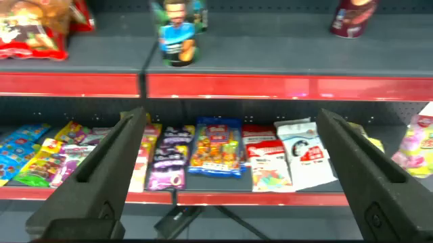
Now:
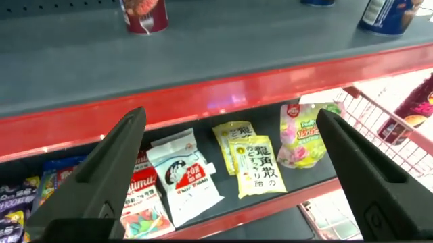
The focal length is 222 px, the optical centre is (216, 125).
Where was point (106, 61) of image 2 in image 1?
[332, 52]
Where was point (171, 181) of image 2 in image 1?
[296, 154]
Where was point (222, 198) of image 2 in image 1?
[336, 179]
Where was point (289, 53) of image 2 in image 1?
out of view
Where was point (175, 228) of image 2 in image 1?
[295, 190]
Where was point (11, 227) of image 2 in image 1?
[178, 155]
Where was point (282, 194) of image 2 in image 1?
hidden
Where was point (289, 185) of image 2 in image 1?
hidden
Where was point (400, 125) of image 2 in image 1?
out of view
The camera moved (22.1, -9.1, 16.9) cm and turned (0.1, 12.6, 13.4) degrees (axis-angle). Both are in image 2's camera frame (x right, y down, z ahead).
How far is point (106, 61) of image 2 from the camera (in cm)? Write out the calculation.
In image 1: (332, 52)
Lens distortion: small
Corrected for the turn = (332, 52) rotated by (-0.1, -12.6, -13.4) degrees = (258, 40)
Shift in x = 258 - 106 = 152 px
Pixels from centre = 258 - 216 = 42 px
Depth = (focal length * move right - pixels from centre * move ahead) / shift = (222 * 22.1 - 42 * 16.9) / 152 = (4906.2 - 709.8) / 152 = 4196.4 / 152 = 27.6 cm
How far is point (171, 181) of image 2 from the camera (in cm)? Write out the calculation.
In image 1: (296, 154)
Lens distortion: small
Corrected for the turn = (296, 154) rotated by (-0.1, -12.6, -13.4) degrees = (249, 140)
Shift in x = 249 - 171 = 78 px
Pixels from centre = 249 - 216 = 33 px
Depth = (focal length * move right - pixels from centre * move ahead) / shift = (222 * 22.1 - 33 * 16.9) / 78 = (4906.2 - 557.7) / 78 = 4348.5 / 78 = 55.8 cm
